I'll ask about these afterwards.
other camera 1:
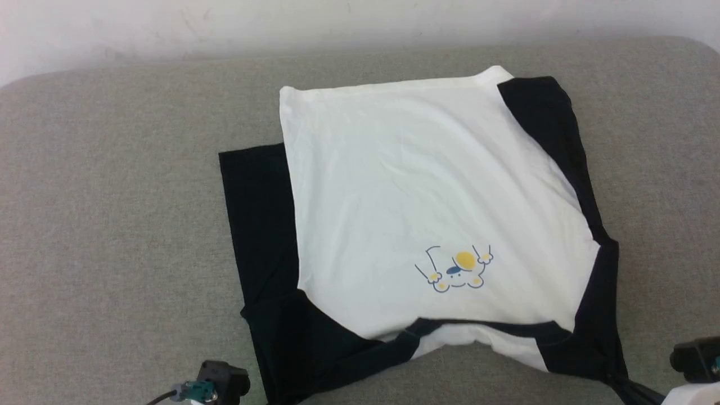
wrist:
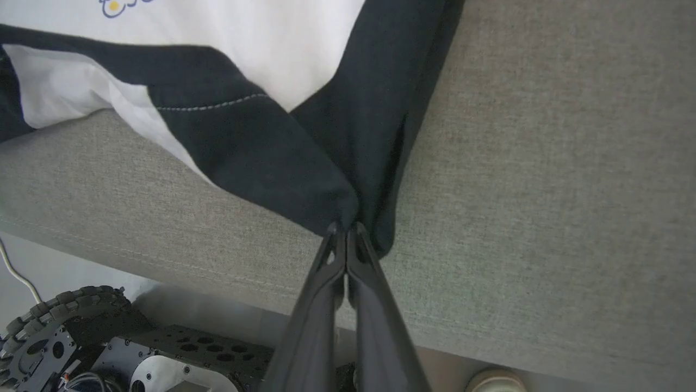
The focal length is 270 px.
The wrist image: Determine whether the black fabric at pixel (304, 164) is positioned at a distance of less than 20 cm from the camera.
Yes
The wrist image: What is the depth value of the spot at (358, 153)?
11.5 cm
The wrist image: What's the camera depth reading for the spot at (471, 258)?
12.3 cm
